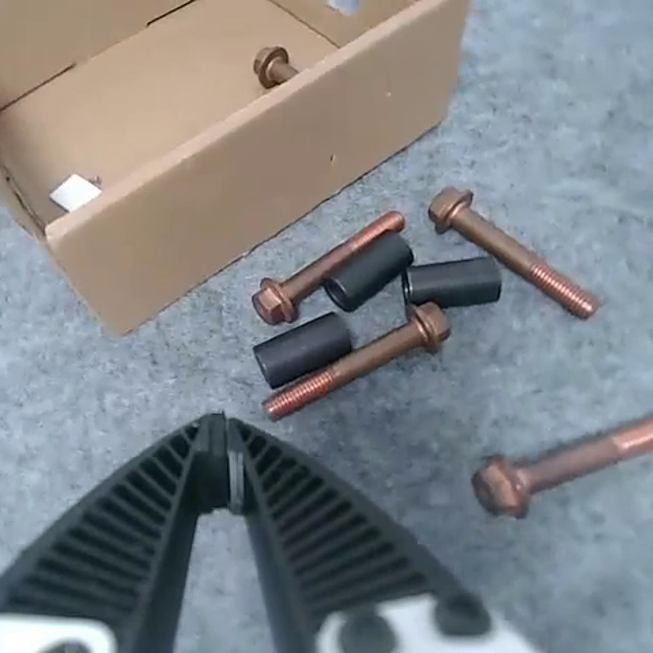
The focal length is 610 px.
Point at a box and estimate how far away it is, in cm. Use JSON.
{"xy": [139, 95], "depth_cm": 33.9}
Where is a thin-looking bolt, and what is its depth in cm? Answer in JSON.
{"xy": [450, 211], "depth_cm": 25.2}
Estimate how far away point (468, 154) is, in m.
0.284
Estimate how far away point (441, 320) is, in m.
0.225
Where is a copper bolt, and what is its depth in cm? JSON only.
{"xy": [505, 486], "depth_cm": 19.1}
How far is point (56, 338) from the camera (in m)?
0.267
